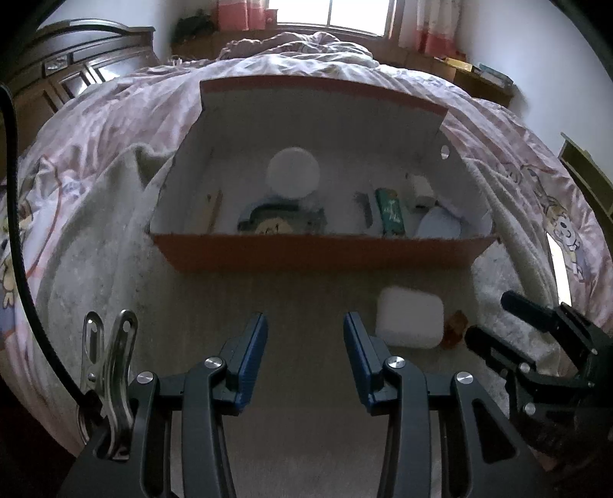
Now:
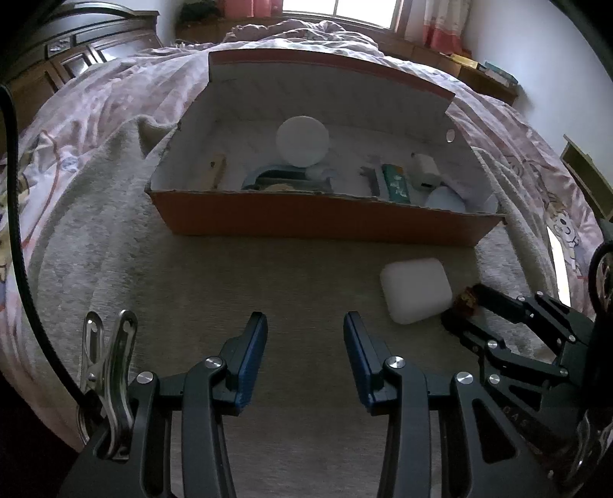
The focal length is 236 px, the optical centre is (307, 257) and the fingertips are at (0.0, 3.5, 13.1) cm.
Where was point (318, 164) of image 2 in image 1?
[311, 194]
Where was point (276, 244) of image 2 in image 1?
[272, 278]
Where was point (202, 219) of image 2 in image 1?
[200, 258]
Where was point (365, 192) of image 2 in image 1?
[358, 221]
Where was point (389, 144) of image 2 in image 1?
[383, 165]
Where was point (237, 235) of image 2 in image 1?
[235, 270]
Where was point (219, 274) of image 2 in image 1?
[218, 309]
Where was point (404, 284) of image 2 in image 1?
[398, 313]
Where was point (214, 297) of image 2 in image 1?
[214, 331]
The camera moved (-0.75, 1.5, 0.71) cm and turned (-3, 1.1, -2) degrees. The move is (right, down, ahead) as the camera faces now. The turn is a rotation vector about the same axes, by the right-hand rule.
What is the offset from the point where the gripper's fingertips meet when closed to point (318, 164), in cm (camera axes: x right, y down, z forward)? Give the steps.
Match in image 1: (311, 194)
Lens distortion: too large to triangulate
Estimated depth ~ 18.3 cm
Right of the camera ~ 1.0 cm
Down from the camera ~ -7.7 cm
From the fingertips = (right, down, depth) - fingertips = (1.0, -7.7, 18.3) - (0.0, 3.5, 13.1) = (1.0, -11.2, 5.2) cm
Would the fingertips close on that exact spot? no
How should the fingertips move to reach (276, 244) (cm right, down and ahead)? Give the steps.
Match in image 1: (272, 278)
Lens distortion: small
With the camera's turn undone = (272, 278) rotated by (3, -1.1, 2) degrees = (267, 264)
Disparity in y = 264 - 244 = 20 px
Pixels from centre = 264 - 257 = 7 px
Depth = (focal length * move down - pixels from centre * move ahead) / disparity = (236 * 1.5 - 7 * 0.71) / 20 = (354 - 4.97) / 20 = 349.03 / 20 = 17.5 cm
Right of the camera = (x - centre x) * depth / focal length = (276 - 307) * 17.5 / 236 = -2.3 cm
Down from the camera = (y - centre y) * depth / focal length = (244 - 257) * 17.5 / 236 = -1.0 cm
From the fingertips = (right, down, depth) - fingertips = (-2.3, -1.0, 17.5) - (0.0, 3.5, 13.1) = (-2.3, -4.5, 4.4) cm
Would the fingertips close on that exact spot? no
